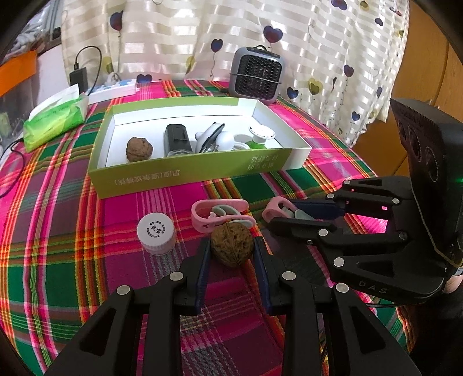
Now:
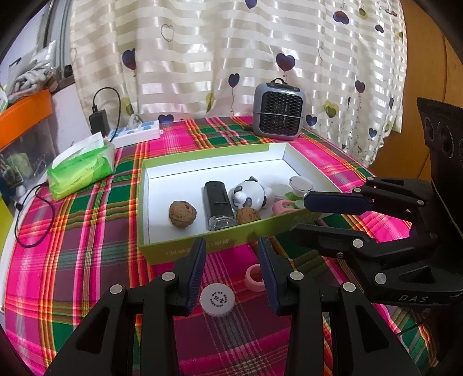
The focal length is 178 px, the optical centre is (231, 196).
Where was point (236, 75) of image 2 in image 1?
[220, 41]
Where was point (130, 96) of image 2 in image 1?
[112, 55]
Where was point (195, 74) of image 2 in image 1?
[178, 37]
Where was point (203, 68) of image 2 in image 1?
[187, 32]
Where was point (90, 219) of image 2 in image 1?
[55, 163]
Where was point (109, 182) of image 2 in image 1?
[79, 131]
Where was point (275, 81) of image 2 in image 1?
[257, 47]
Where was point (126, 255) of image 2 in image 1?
[80, 191]
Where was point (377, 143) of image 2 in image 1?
[359, 128]
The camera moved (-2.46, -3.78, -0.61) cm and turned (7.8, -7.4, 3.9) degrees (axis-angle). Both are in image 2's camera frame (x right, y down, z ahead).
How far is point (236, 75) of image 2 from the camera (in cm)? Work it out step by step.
Same point in image 1: (220, 41)
Lens distortion: too large to triangulate
Depth ≈ 41.9 cm
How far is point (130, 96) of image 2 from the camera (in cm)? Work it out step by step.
Same point in image 1: (112, 55)
Lens distortion: too large to triangulate
Depth ≈ 36.2 cm
